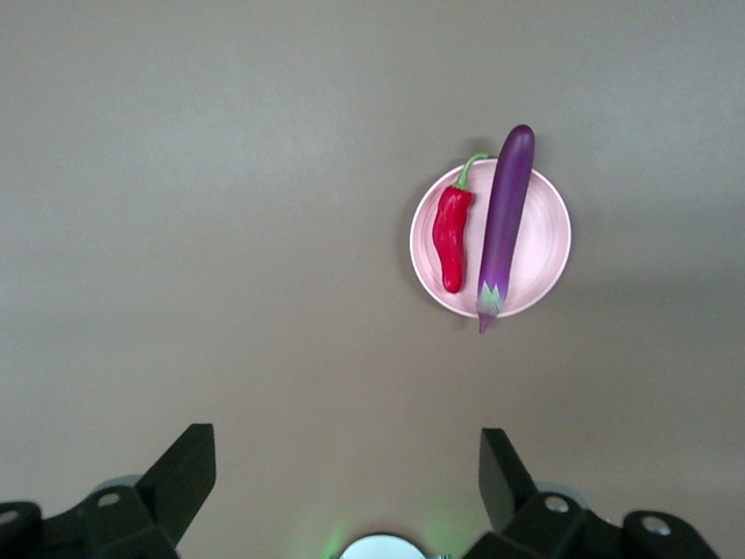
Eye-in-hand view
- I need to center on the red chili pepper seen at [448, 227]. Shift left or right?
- The red chili pepper seen at [448, 227]? right.
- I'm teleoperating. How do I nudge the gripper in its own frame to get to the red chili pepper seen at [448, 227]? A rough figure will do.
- It's 10 cm right, 10 cm up and 39 cm forward in the gripper's frame.
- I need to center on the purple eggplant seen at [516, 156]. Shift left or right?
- The purple eggplant seen at [516, 156]? right.
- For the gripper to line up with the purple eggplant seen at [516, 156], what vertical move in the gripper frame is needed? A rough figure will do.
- 17 cm up in the wrist view.
